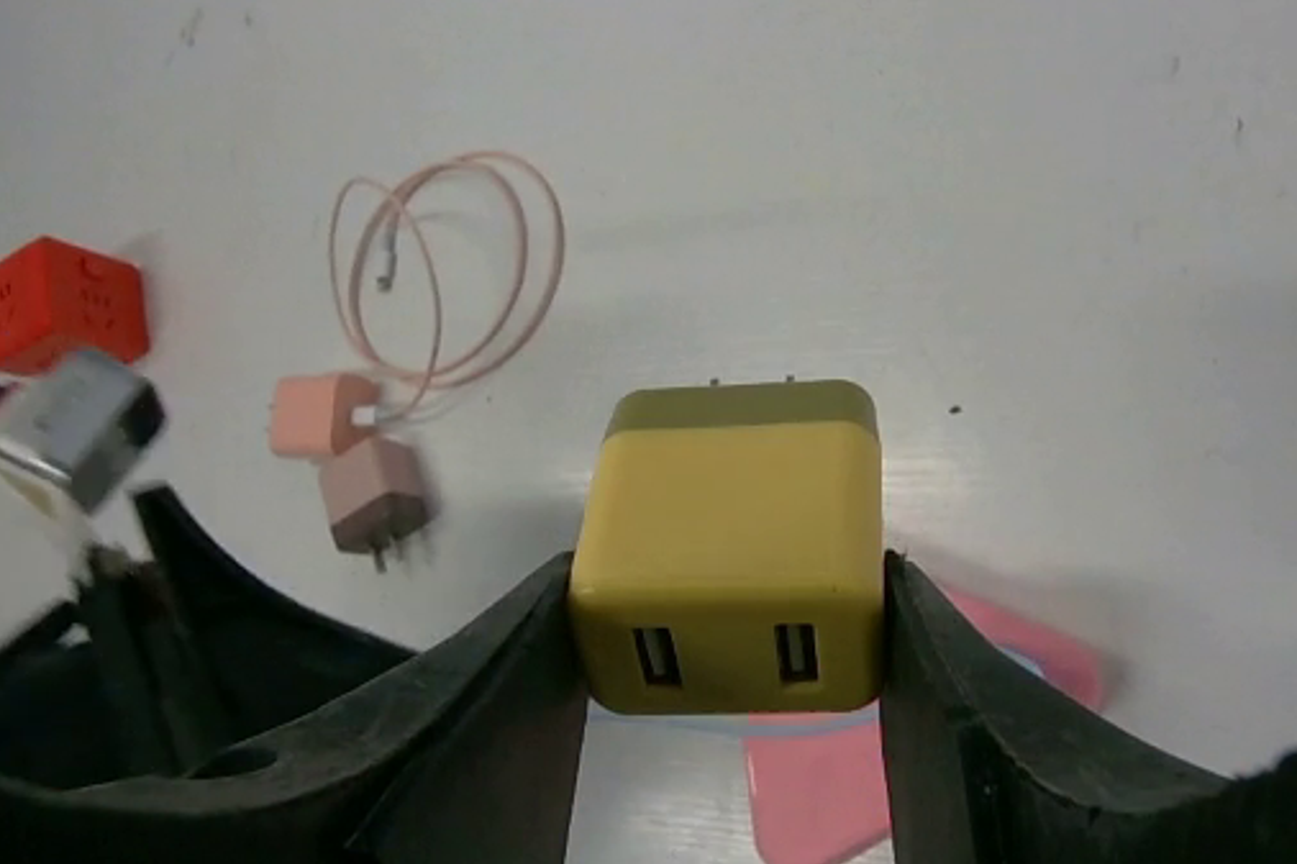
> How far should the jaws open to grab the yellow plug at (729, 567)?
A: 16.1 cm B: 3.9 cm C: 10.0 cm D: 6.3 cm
B
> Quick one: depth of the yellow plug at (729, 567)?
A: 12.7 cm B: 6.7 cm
A
